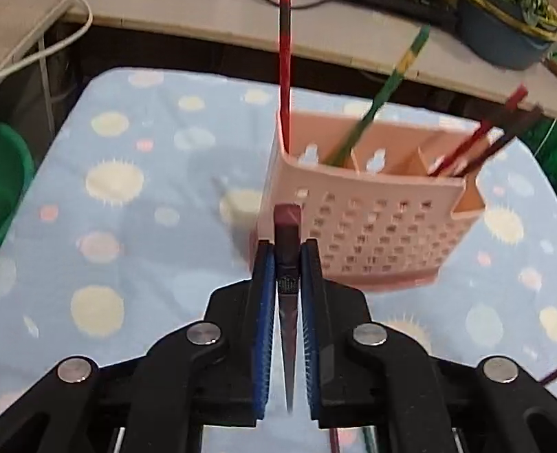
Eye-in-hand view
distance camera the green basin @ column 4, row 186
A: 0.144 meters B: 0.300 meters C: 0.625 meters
C: 0.625 meters
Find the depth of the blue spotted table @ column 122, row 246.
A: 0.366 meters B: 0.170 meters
A: 0.366 meters
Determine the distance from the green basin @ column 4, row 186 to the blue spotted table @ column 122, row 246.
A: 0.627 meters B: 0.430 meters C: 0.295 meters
B: 0.430 meters
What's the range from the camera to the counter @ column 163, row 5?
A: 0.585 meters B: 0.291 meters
A: 0.585 meters
